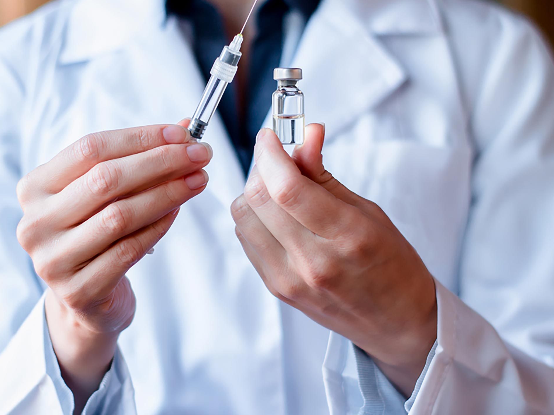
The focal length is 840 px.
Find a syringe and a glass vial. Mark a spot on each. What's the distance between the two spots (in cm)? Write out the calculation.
Syringe: pixel (219, 81), depth ≈ 42.0 cm
Glass vial: pixel (288, 107), depth ≈ 40.9 cm
Gap in the image plane ≈ 3.7 cm
Depth gap = 42.0 - 40.9 = 1.1 cm
Total distance = √(gap in the image plane² + depth gap²) = √(3.7² + 1.1²) = 3.9 cm
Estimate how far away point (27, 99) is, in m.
0.56
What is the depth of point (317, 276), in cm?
39.5
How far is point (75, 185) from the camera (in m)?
0.39
